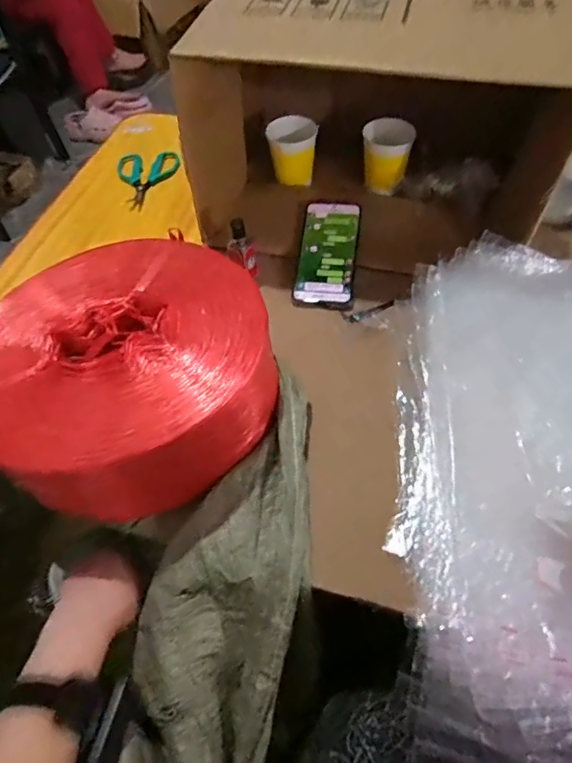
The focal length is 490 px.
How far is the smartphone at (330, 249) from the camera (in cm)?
64.6
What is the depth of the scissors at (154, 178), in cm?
82.4
